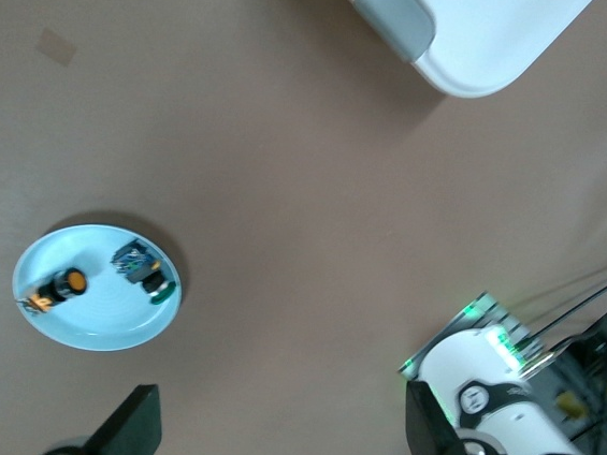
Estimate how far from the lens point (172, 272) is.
approximately 0.524 metres
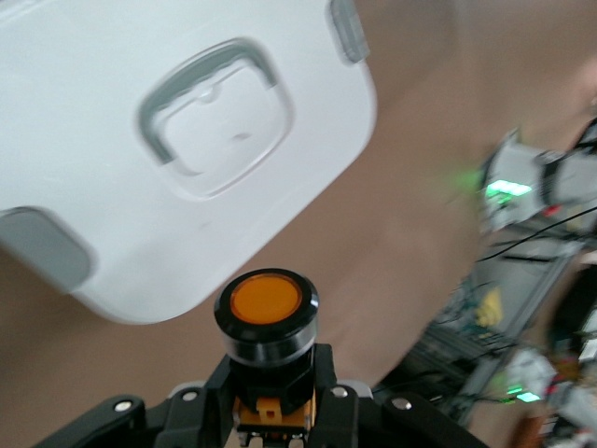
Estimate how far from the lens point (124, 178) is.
approximately 0.257 metres
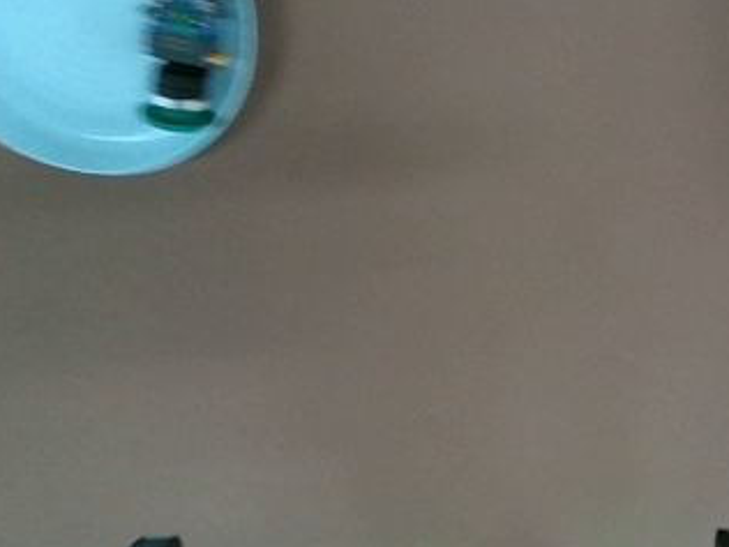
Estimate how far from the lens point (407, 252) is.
approximately 0.551 metres
